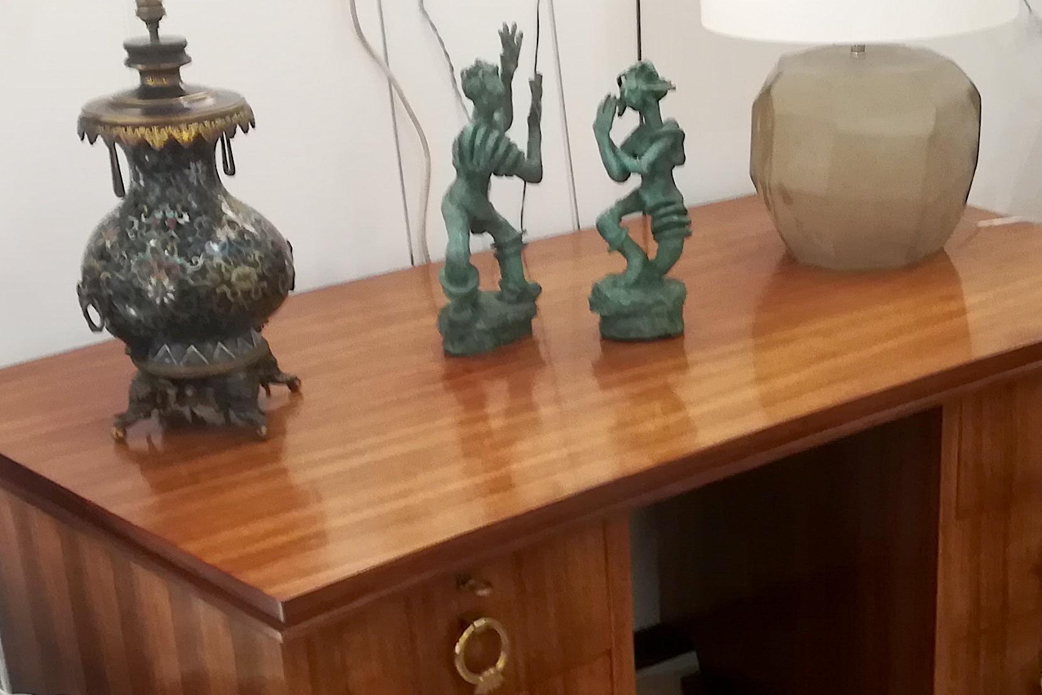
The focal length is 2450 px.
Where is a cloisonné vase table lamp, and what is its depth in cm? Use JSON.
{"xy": [183, 245], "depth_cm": 215.4}
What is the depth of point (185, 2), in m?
2.472
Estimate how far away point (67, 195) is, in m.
2.480
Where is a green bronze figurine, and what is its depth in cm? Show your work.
Pixel: (479, 215)
Edge pixels: (477, 352), (504, 27)
Apparent span = sqrt((504 - 477)**2 + (352 - 27)**2) = 326 px
True span ~ 31.1 cm
Distance from the camera = focal length * true span / apparent span = 2450 * 31.1 / 326 = 233.7 cm
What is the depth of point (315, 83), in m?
2.597
